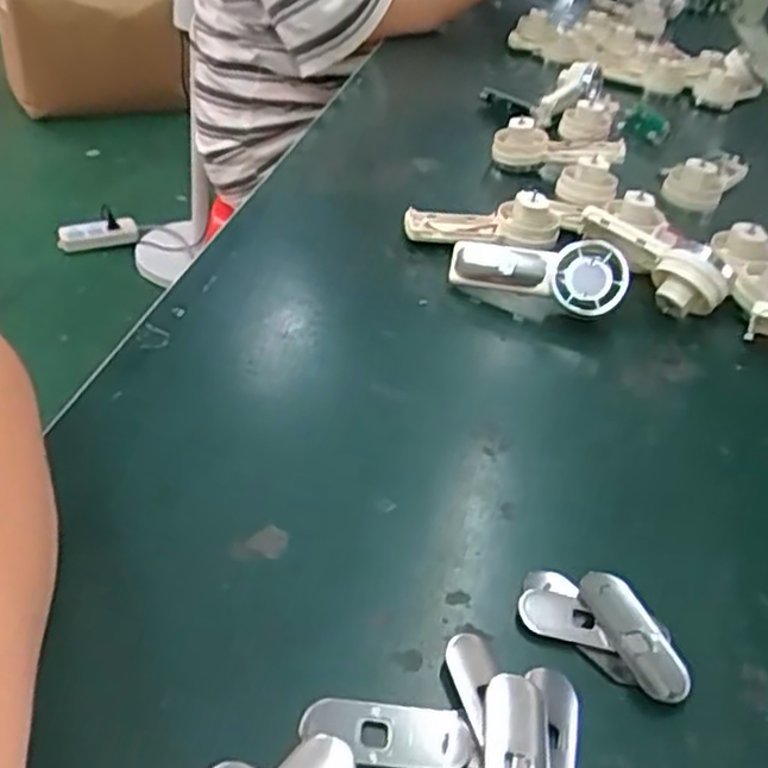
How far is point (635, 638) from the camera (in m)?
0.267
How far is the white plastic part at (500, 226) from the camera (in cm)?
48.4
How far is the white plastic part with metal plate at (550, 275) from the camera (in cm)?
43.3
